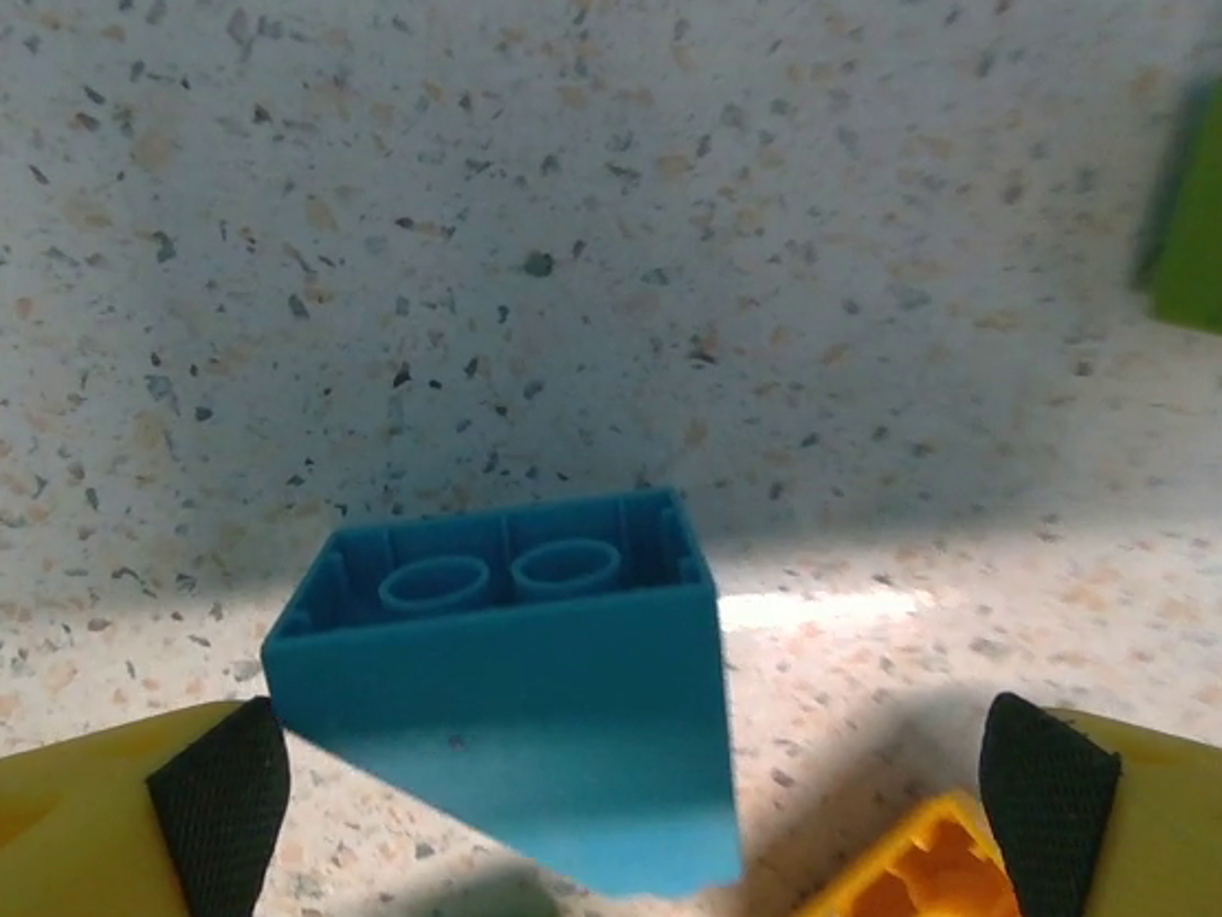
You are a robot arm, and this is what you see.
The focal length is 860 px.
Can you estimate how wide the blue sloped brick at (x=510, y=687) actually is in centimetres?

Around 4.6 centimeters

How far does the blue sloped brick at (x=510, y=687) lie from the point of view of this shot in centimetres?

Around 9.0 centimeters

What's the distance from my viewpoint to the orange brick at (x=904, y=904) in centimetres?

Around 12.4 centimeters

